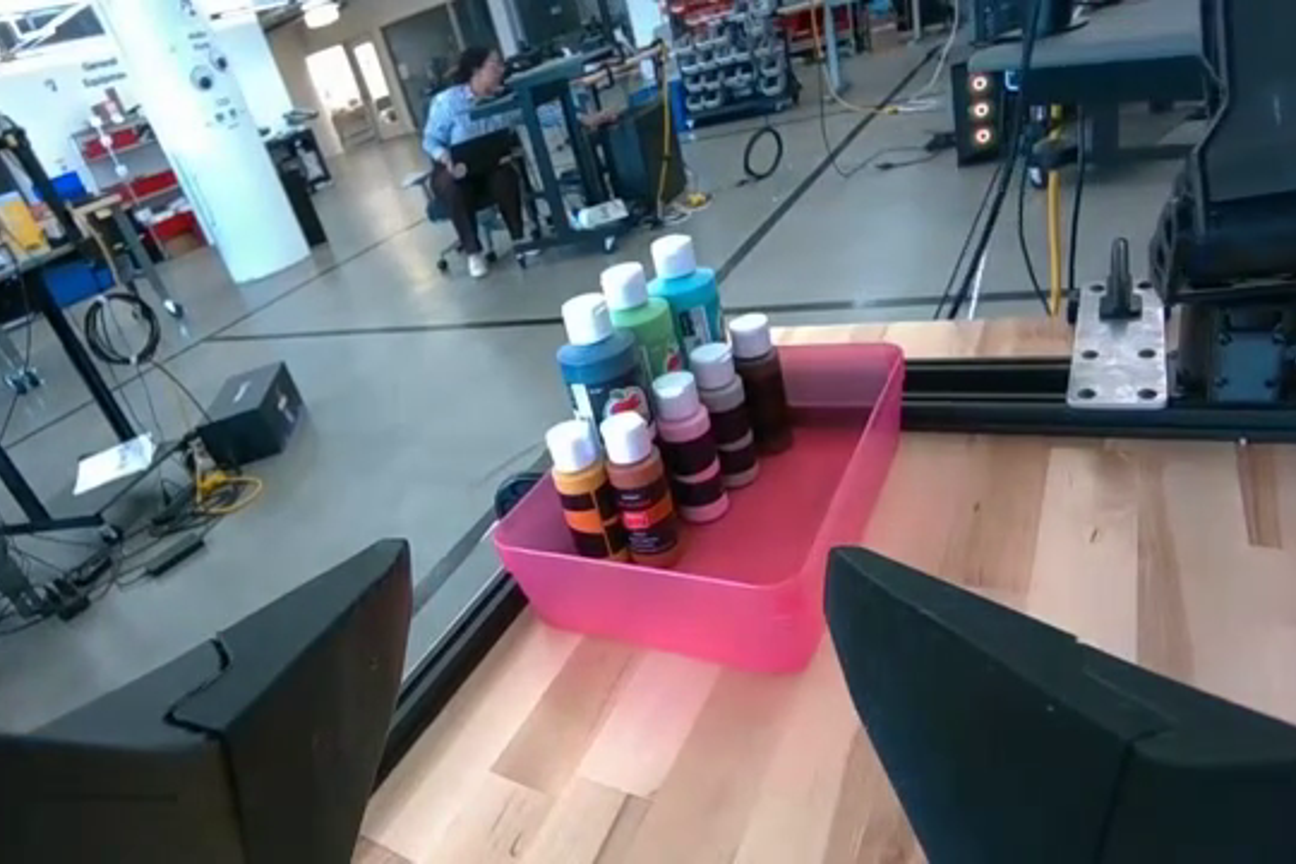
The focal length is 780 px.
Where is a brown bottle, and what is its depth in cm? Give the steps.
Location: (759, 363)
Edge pixels: (743, 315), (781, 451)
Size in pixels = sqrt((781 - 743)**2 + (451 - 315)**2) = 141 px
Actual size ~ 10.1 cm
Depth = focal length * actual size / size in pixels = 780 * 10.1 / 141 = 55.9 cm
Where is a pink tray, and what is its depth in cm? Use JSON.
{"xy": [726, 610], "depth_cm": 37.7}
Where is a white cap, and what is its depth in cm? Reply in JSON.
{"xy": [586, 322], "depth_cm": 46.4}
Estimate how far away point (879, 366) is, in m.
0.526
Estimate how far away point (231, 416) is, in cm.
303.2
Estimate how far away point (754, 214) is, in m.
3.925
